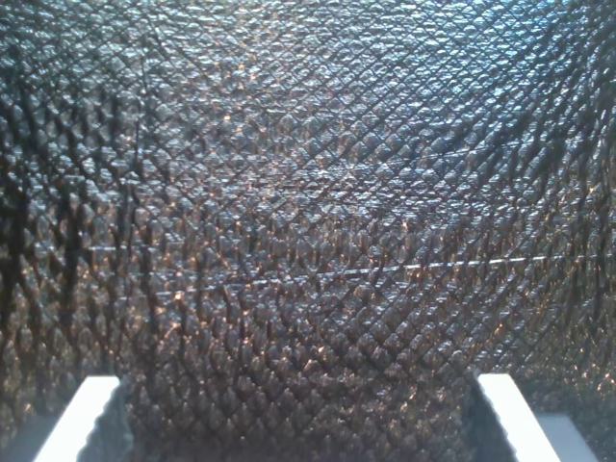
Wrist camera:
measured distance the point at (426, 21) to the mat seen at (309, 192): 13.1cm
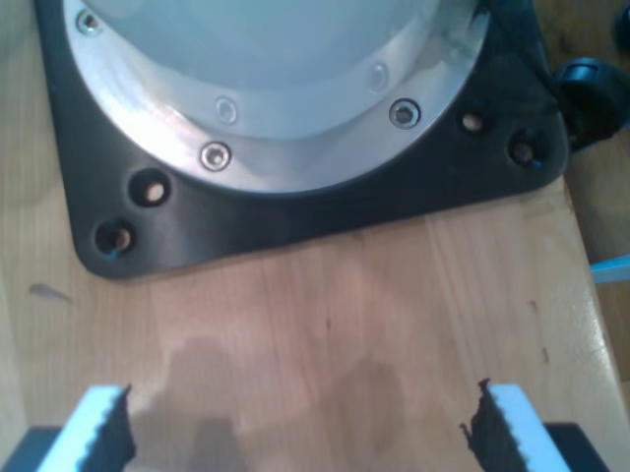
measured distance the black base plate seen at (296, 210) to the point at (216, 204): 2.5cm
